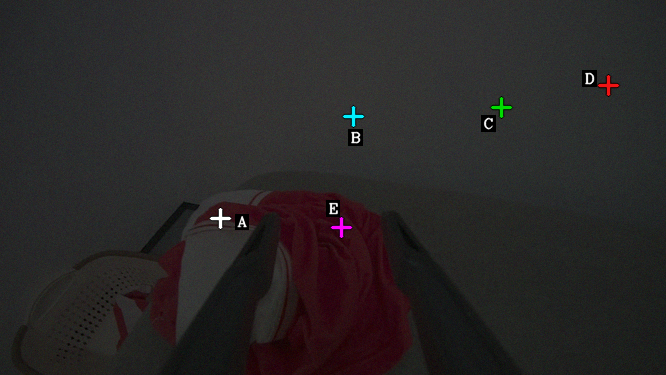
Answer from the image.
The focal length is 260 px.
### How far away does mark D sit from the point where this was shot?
323 millimeters.

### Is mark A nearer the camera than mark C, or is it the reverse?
Mark A.

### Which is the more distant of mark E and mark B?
Mark B.

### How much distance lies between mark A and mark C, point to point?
404 millimeters.

